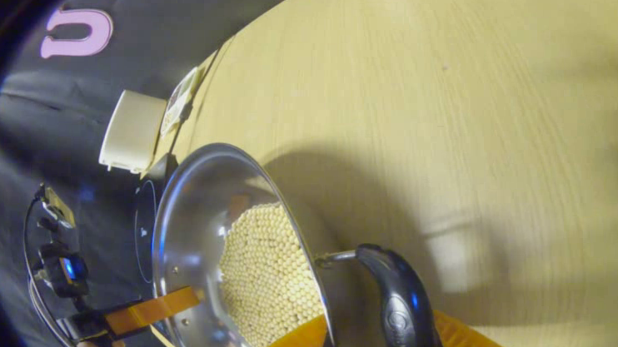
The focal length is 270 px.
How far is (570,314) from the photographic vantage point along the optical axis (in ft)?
0.24

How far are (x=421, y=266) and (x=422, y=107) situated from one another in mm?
124

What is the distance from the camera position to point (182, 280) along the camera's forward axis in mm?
272

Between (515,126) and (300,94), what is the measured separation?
203 mm

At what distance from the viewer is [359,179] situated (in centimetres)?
19.5

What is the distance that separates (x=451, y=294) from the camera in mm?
130

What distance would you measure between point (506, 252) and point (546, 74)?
5.38 inches

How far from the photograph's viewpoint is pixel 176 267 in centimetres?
27.2

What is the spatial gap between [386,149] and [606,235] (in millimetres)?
161

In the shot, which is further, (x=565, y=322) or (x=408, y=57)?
(x=408, y=57)

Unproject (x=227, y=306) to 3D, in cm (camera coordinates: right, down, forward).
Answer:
(-10.5, 16.7, 26.8)

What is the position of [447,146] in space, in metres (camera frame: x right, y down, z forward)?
(0.086, -0.021, 0.153)

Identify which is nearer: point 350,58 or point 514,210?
point 514,210

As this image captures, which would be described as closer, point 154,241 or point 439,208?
point 439,208

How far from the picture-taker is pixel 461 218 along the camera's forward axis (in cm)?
13.7

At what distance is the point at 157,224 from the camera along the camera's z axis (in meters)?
0.26

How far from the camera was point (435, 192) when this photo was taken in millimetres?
153
